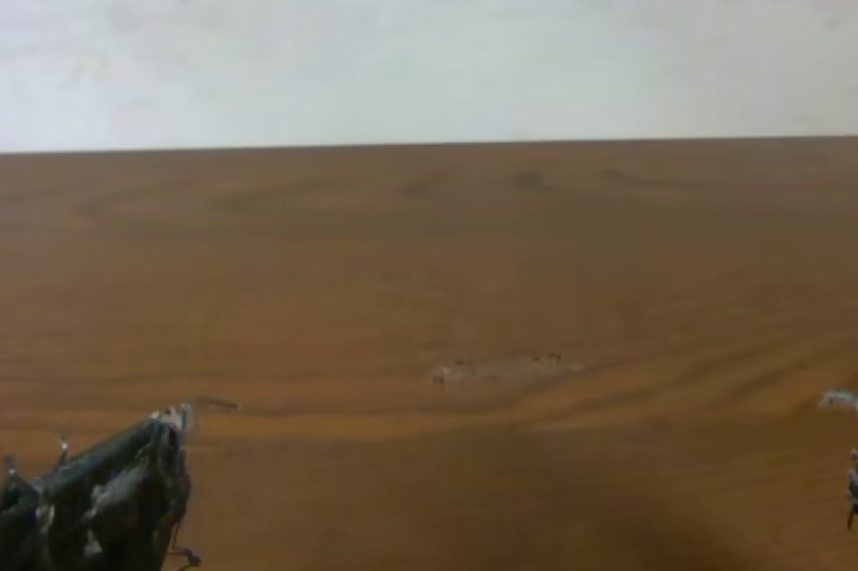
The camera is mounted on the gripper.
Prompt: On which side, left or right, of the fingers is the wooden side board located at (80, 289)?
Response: Left

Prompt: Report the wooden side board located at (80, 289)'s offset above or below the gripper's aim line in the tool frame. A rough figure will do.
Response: Down 0.13 metres

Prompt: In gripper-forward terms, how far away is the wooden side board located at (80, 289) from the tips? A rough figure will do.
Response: 0.30 metres

